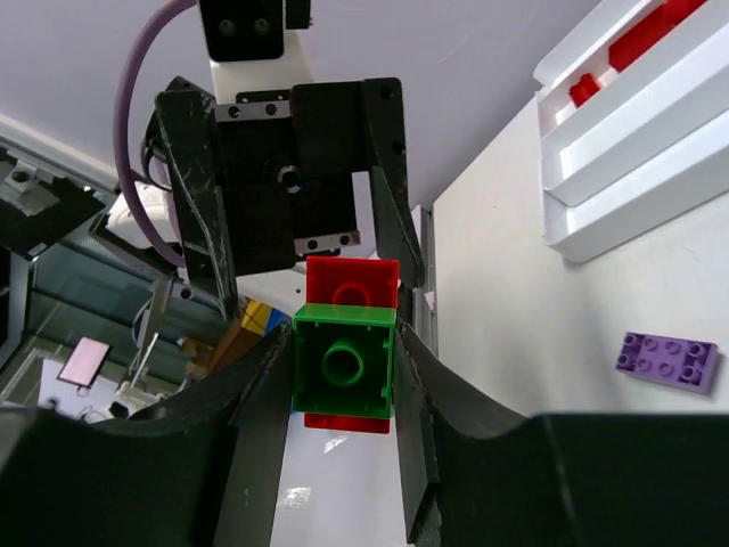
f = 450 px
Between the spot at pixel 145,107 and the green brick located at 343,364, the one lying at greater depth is the spot at pixel 145,107.
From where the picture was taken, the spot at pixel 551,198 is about 480 millimetres away.
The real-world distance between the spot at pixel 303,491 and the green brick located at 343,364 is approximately 730 millimetres.
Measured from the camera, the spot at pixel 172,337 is 4797 millimetres away.
